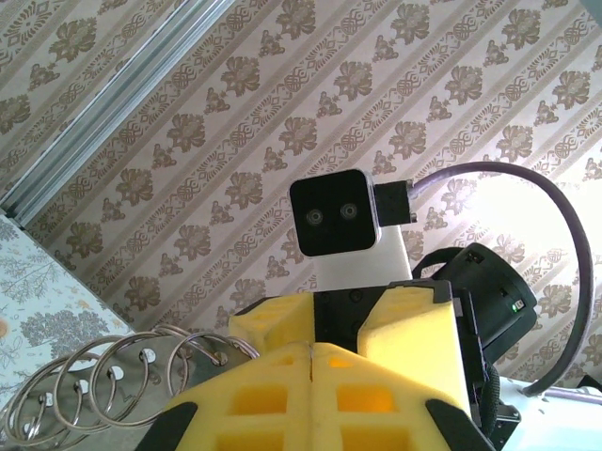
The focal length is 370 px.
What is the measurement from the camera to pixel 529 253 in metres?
0.684

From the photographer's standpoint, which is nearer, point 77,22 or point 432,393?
point 432,393

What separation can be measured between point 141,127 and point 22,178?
0.213 m

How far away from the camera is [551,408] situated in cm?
30.7

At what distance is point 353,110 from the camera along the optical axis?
64.1cm

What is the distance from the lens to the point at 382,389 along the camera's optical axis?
70mm

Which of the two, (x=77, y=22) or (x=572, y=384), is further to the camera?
(x=572, y=384)

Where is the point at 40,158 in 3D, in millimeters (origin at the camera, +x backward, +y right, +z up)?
(-606, -440, 113)

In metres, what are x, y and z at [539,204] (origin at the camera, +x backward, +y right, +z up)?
(-0.671, 0.435, 0.040)

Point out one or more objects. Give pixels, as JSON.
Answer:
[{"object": "keyring", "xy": [113, 380]}]

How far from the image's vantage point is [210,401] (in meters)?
0.064

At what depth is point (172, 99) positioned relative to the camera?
63.1 cm

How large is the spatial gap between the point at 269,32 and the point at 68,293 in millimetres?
531

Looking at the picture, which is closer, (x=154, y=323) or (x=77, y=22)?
(x=77, y=22)

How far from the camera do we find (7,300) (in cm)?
46.3

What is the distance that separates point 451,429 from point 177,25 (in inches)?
26.82

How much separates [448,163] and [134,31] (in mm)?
554

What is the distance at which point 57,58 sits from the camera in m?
0.467
